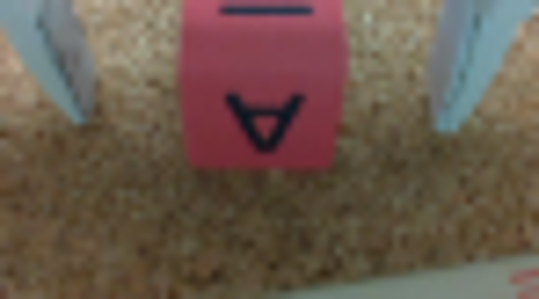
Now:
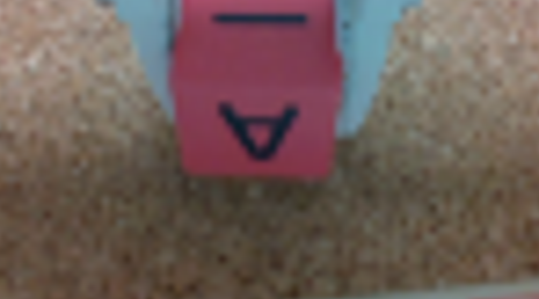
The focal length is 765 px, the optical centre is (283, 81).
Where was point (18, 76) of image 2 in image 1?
[18, 74]
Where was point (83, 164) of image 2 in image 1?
[92, 156]
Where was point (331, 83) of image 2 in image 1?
moved
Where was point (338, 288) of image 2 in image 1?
[372, 266]
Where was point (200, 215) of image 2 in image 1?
[219, 200]
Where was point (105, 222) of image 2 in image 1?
[119, 213]
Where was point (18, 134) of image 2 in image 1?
[23, 130]
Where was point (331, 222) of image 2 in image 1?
[358, 200]
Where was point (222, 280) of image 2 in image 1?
[247, 266]
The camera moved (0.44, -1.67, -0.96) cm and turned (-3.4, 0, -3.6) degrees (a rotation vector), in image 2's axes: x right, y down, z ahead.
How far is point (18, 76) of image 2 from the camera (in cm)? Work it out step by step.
Match in image 1: (18, 74)
Lens distortion: small
With the camera's turn undone = (18, 74) rotated by (3.4, 0, 3.6) degrees = (20, 12)
Disparity in y = 12 - 76 = -64 px
Pixels from centre = 12 - 81 = -69 px
Depth = (focal length × move down - pixels from centre × move ahead) / disparity = (765 × (-1.67) - (-69) × (-0.96)) / (-64) = (-1277.55 - 66.24) / (-64) = -1343.79 / (-64) = 21.0 cm
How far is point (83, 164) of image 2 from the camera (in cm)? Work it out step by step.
Match in image 1: (92, 156)
Lens distortion: small
With the camera's turn undone = (92, 156) rotated by (3.4, 0, 3.6) degrees = (90, 98)
Disparity in y = 98 - 164 = -66 px
Pixels from centre = 98 - 81 = 17 px
Depth = (focal length × move down - pixels from centre × move ahead) / disparity = (765 × (-1.67) - 17 × (-0.96)) / (-66) = (-1277.55 - (-16.32)) / (-66) = -1261.23 / (-66) = 19.1 cm
